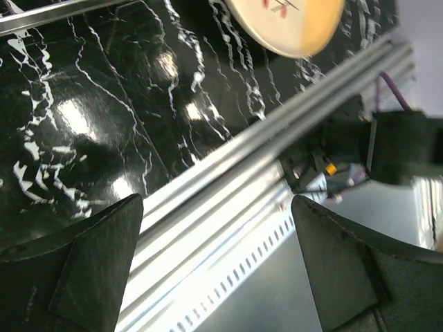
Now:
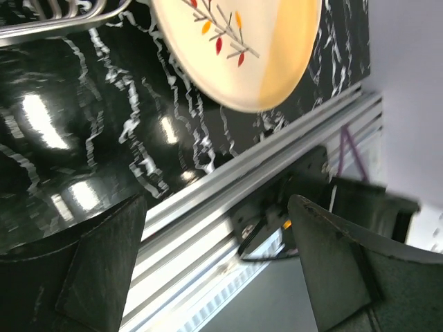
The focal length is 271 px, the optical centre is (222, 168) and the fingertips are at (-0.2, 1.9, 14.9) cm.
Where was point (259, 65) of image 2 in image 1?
[299, 16]
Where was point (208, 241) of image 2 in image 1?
[263, 182]
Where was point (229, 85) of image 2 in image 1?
[275, 35]
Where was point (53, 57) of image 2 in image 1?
[141, 22]
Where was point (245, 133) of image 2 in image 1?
[288, 84]
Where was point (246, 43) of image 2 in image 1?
out of view
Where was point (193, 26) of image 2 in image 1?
out of view
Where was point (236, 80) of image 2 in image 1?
[280, 30]
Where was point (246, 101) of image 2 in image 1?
[289, 48]
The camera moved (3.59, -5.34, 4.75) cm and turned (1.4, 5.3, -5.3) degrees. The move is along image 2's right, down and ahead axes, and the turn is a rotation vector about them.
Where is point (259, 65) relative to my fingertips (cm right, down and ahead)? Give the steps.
Match in image 1: (299, 16)
Lens distortion: small
With the camera's turn undone = (299, 16) rotated by (-1.4, -5.3, 5.3) degrees = (285, 34)
Parallax in y = 34 - 65 = -31 px
Pixels from centre = 34 - 168 = -134 px
Depth = (focal length · move down - pixels from centre · move ahead) / parallax = (271 · (-5.34) - (-134) · 4.75) / (-31) = (-1447.14 - (-636.5)) / (-31) = -810.64 / (-31) = 26.1 cm
Right of the camera = (x - centre x) · depth / focal length = (259 - 222) · 26.1 / 271 = 3.6 cm
Down from the camera = (y - centre y) · depth / focal length = (65 - 168) · 26.1 / 271 = -9.9 cm
Offset = (right, down, depth) - fingertips = (3.6, -9.9, 26.1) - (-0.2, 1.9, 14.9) = (3.8, -11.8, 11.2) cm
Between the fingers? no
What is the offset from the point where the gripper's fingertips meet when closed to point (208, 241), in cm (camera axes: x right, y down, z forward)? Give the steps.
Match in image 1: (263, 182)
Lens distortion: small
With the camera's turn undone = (263, 182) rotated by (-1.4, -5.3, 5.3) degrees = (236, 191)
Parallax in y = 191 - 241 = -50 px
Pixels from centre = 191 - 168 = 23 px
Depth = (focal length · move down - pixels from centre · move ahead) / parallax = (271 · (-5.34) - 23 · 4.75) / (-50) = (-1447.14 - 109.25) / (-50) = -1556.39 / (-50) = 31.1 cm
Right of the camera = (x - centre x) · depth / focal length = (208 - 222) · 31.1 / 271 = -1.6 cm
Down from the camera = (y - centre y) · depth / focal length = (241 - 168) · 31.1 / 271 = 8.4 cm
Offset = (right, down, depth) - fingertips = (-1.6, 8.4, 31.1) - (-0.2, 1.9, 14.9) = (-1.4, 6.5, 16.2) cm
Between the fingers? no
